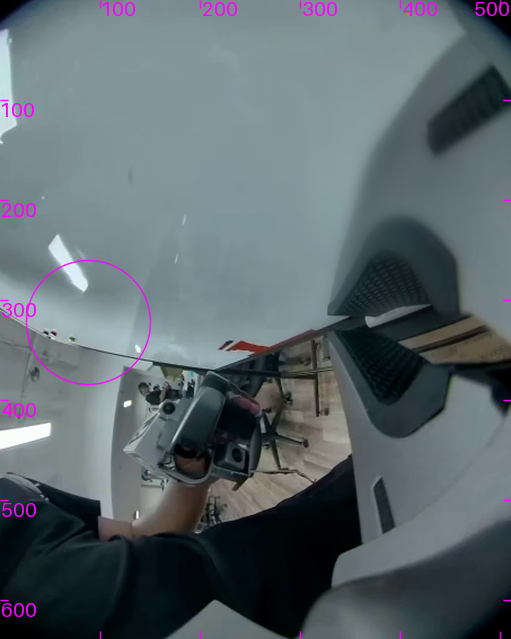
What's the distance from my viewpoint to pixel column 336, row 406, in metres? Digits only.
0.934
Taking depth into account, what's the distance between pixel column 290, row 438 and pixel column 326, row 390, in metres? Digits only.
0.450
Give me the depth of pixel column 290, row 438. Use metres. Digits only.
1.070
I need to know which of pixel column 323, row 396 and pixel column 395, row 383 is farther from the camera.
pixel column 323, row 396
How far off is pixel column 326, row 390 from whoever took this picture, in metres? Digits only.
1.030
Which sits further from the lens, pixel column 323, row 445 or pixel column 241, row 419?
pixel column 323, row 445
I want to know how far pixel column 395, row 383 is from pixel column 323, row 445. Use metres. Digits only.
1.201
